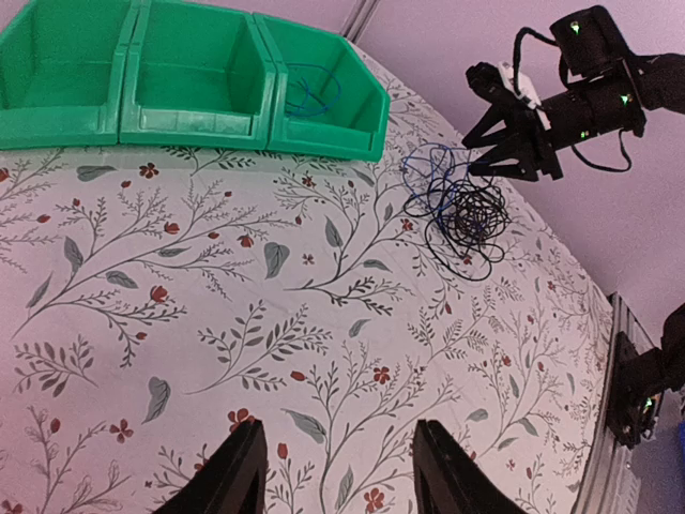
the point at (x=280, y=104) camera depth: 283 millimetres
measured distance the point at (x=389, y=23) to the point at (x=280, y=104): 498 millimetres
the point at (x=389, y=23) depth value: 623 millimetres
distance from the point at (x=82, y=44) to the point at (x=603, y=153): 731 millimetres
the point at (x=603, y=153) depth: 477 millimetres
